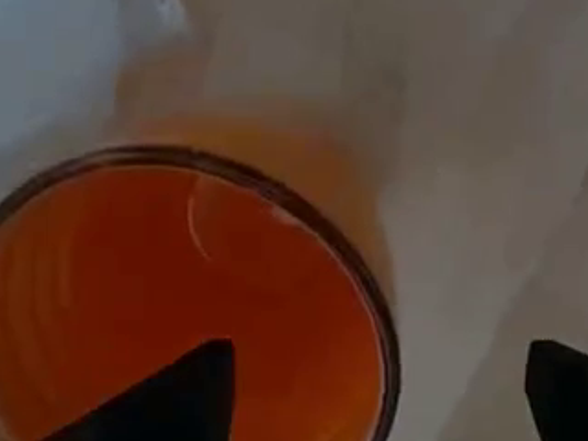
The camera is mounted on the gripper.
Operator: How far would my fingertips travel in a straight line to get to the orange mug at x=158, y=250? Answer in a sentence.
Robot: The orange mug at x=158, y=250 sits 10.7 centimeters from the gripper's fingertips.
